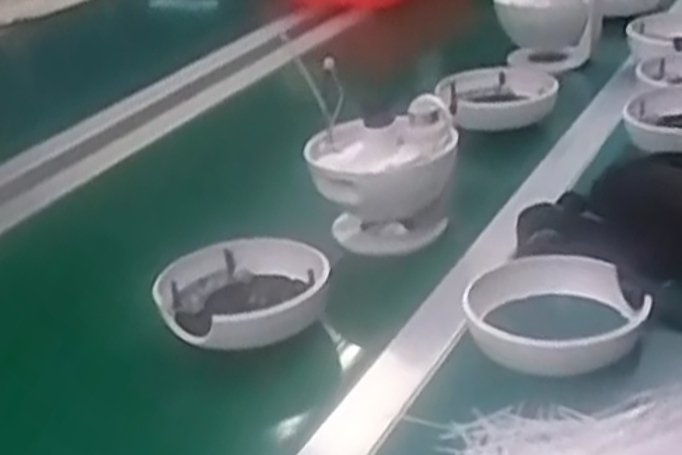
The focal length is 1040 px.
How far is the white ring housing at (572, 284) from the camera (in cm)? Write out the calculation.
Edges: (461, 305), (653, 305)
Physical size ≈ 12.8 cm
Size in pixels = 653 − 461 = 192 px
Distance = focal length × physical size ÷ size in pixels = 1040 × 12.8 ÷ 192 = 69.3 cm
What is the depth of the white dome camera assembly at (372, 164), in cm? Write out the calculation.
Edges: (312, 183), (459, 133)
Physical size ≈ 12.5 cm
Size in pixels = √((459 − 312)² + (183 − 133)²) = 155 px
Distance = focal length × physical size ÷ size in pixels = 1040 × 12.5 ÷ 155 = 83.9 cm
